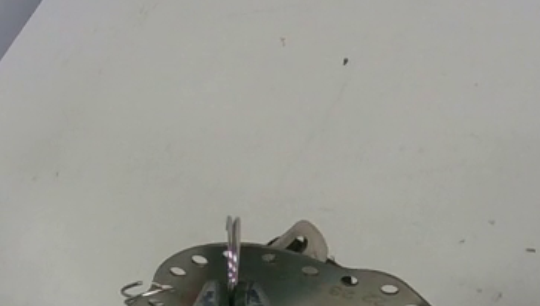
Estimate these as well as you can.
The point at [211, 181] sits 44 cm from the camera.
The depth at the point at [500, 253] is 30 cm.
The distance between the lens and the point at [503, 132] is 34 cm.
From the camera's viewpoint, the closer of the point at [216, 146] and the point at [503, 60] is the point at [503, 60].
The depth of the point at [262, 92] is 47 cm.
The distance from the camera to the point at [539, 55] is 36 cm.
